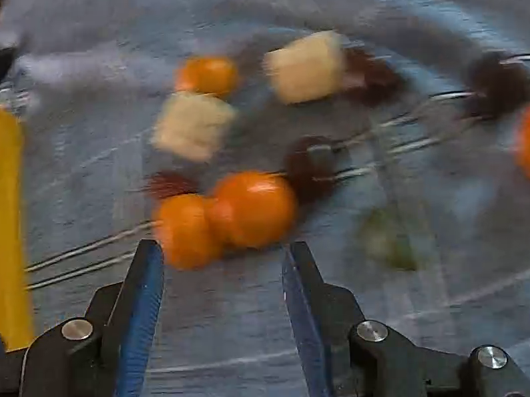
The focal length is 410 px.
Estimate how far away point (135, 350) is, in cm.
7.9
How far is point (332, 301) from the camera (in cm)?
9.0
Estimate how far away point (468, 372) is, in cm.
6.4
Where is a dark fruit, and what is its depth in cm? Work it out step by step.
Location: (312, 159)
Edges: (310, 137), (310, 202)
Apparent size = 202 - 137 = 65 px
True size ≈ 3.1 cm
Distance = focal length · true size / apparent size = 410 · 3.1 / 65 = 19.6 cm
